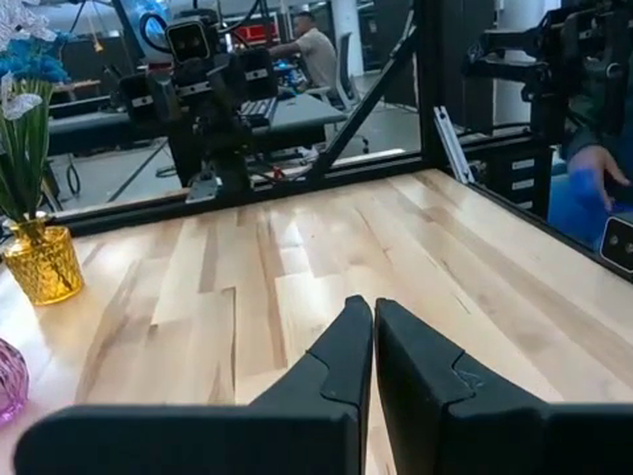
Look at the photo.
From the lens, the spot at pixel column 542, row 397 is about 27.9cm away.
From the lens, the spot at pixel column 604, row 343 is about 31.2cm away.
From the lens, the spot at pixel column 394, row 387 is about 8.1cm away.
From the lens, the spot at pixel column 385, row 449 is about 26.4cm away.
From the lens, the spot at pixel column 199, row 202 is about 72.7cm away.
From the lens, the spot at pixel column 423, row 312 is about 38.7cm away.
